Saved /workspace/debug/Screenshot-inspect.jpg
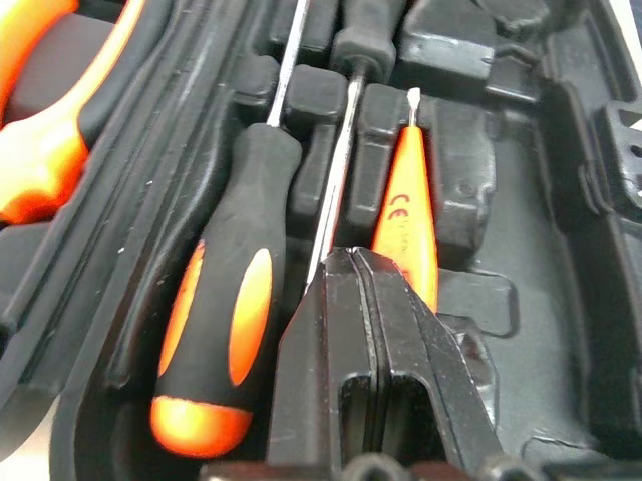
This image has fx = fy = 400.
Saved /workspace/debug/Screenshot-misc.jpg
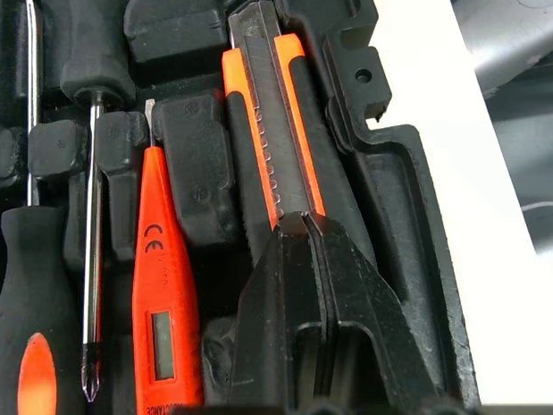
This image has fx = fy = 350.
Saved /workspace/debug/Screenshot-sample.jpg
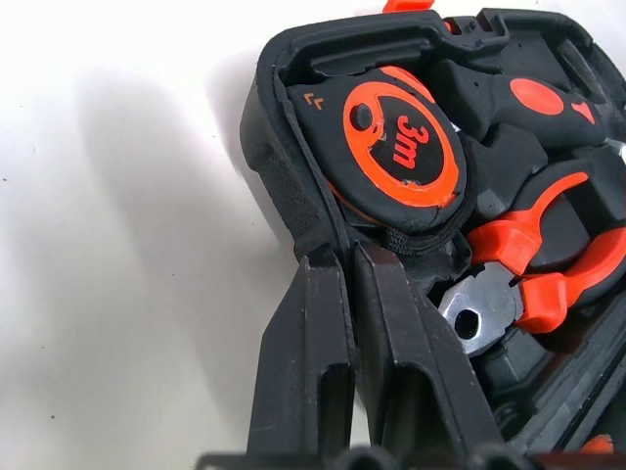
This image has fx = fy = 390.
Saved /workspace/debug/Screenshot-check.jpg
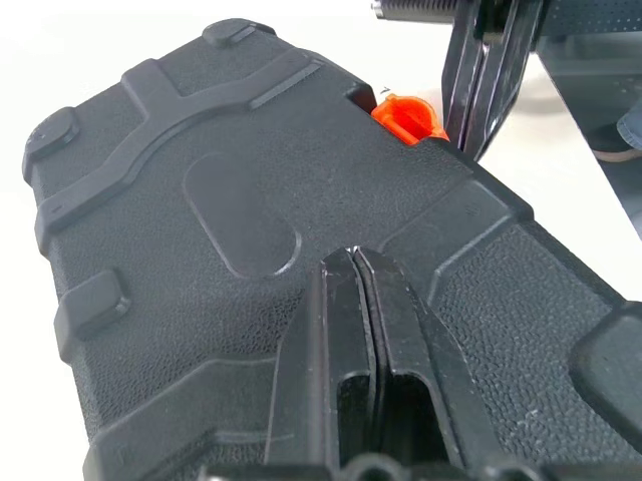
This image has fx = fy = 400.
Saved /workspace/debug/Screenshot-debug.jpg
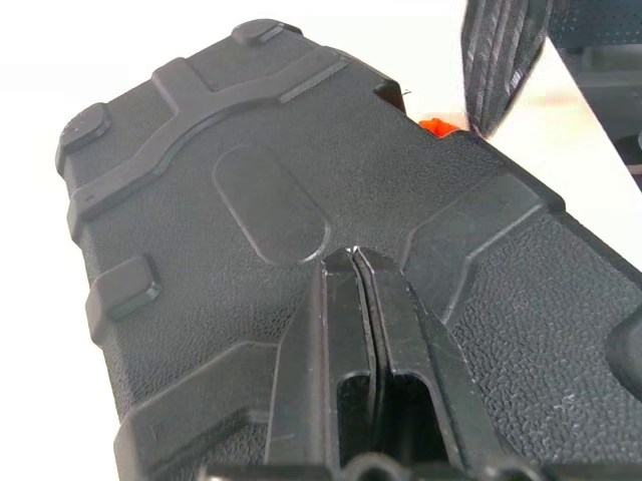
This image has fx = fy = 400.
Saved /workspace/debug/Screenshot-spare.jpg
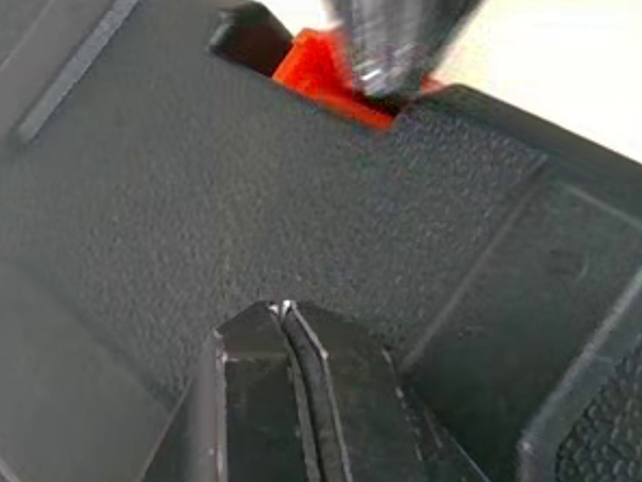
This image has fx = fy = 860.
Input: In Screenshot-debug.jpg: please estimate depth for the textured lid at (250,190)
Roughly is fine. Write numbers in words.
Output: fourteen centimetres
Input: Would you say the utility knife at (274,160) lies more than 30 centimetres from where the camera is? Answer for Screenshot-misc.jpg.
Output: no
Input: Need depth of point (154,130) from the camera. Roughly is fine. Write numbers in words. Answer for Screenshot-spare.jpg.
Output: thirteen centimetres
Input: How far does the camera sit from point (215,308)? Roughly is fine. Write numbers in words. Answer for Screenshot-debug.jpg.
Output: twelve centimetres
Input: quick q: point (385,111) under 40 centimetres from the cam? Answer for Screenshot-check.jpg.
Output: yes
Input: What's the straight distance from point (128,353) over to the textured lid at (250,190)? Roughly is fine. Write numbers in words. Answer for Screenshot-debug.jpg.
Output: seven centimetres
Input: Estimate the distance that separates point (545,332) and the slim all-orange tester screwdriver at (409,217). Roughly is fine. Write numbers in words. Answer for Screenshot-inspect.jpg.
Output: five centimetres
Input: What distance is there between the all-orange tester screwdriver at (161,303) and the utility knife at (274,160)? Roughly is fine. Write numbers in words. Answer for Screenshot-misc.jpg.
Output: five centimetres
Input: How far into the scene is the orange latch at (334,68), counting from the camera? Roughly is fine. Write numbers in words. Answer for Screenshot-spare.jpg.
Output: twelve centimetres
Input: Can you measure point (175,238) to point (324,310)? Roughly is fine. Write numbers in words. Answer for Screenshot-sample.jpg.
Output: six centimetres
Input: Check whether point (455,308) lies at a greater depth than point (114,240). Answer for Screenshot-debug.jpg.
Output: no
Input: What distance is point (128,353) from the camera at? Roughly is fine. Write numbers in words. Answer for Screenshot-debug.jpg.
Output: twelve centimetres
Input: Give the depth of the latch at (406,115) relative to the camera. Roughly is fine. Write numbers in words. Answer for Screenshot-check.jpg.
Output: fifteen centimetres
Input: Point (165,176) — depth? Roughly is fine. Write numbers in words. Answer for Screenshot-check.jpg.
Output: sixteen centimetres
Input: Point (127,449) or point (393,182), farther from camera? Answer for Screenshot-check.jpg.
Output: point (393,182)
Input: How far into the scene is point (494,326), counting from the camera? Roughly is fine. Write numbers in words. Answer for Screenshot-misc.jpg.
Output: eleven centimetres
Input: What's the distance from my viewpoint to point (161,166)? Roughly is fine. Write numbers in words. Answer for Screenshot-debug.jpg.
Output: sixteen centimetres
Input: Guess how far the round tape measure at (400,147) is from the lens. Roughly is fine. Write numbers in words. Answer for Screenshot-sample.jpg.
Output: twelve centimetres
